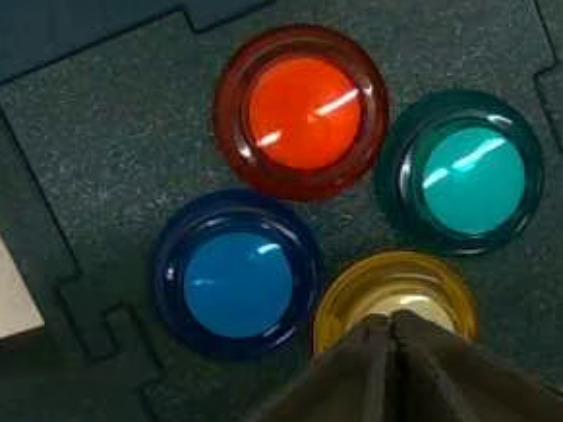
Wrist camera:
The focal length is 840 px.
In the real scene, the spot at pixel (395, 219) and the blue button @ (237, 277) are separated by 3.3 cm, point to point.
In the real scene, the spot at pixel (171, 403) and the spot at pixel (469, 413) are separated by 8.4 cm, point to point.
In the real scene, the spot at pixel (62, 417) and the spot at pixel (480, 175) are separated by 9.2 cm, point to point.
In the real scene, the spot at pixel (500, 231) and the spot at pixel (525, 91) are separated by 2.8 cm, point to point.
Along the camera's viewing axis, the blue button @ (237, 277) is 15.4 cm out.
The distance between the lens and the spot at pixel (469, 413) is 9.5 cm.
